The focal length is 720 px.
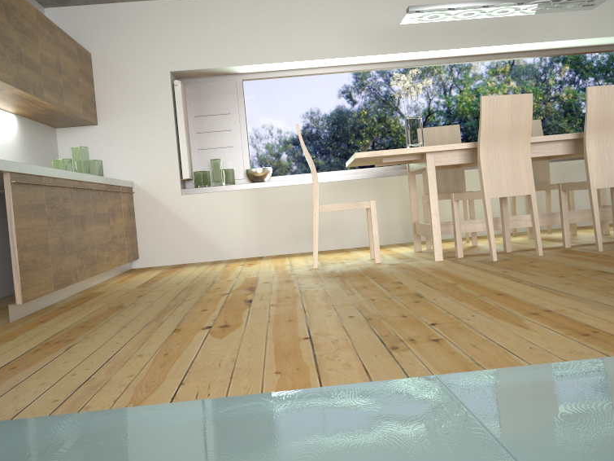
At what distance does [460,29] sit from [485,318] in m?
4.84

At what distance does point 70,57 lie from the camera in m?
5.90

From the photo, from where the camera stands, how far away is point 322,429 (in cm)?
148

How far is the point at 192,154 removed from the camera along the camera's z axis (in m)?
7.06

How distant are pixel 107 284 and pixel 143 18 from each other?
107 inches

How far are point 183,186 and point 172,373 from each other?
193 inches

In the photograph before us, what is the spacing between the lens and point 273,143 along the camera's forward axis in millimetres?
7160

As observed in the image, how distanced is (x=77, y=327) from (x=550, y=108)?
559 cm

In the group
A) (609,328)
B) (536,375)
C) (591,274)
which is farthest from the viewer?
(591,274)

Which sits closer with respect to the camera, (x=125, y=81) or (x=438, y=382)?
(x=438, y=382)

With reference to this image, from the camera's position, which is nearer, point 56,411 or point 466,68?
point 56,411

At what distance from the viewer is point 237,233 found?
6.74 meters

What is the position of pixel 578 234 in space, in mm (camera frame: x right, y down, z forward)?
(2263, 30, 5973)

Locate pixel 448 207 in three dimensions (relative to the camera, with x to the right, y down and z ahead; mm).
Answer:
(1344, -221, 6826)

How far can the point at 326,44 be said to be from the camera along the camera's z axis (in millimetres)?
6721

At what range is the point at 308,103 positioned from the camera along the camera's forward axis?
716 centimetres

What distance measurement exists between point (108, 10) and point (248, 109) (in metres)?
1.58

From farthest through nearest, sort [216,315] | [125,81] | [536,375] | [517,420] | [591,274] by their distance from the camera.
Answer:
[125,81], [591,274], [216,315], [536,375], [517,420]

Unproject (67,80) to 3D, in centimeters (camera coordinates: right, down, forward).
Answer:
(-191, -119, 574)

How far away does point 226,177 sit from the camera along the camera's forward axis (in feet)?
22.6

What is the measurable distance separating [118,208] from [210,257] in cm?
107

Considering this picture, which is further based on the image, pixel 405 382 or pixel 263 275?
pixel 263 275

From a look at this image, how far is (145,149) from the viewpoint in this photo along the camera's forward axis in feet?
21.9
